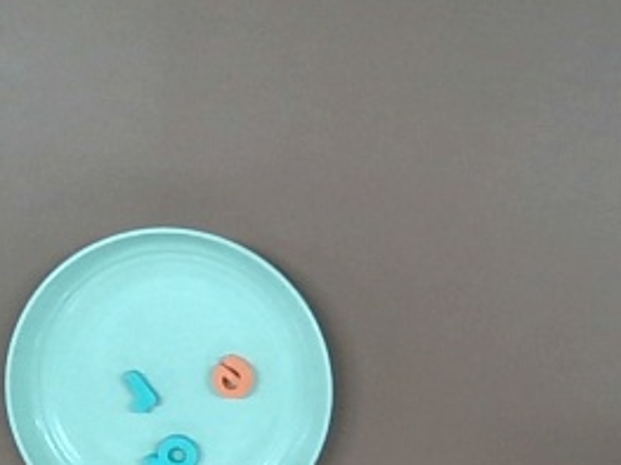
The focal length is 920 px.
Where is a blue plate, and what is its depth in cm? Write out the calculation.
Location: (157, 459)
Endpoints: (5, 388), (331, 388)
Span in the image = 331 - 5 = 326 px
Real span: about 19.9 cm
Depth = focal length * real span / span in the image = 920 * 19.9 / 326 = 56.2 cm
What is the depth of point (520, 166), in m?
0.555
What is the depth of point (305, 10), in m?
0.544
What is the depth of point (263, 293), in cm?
56.0
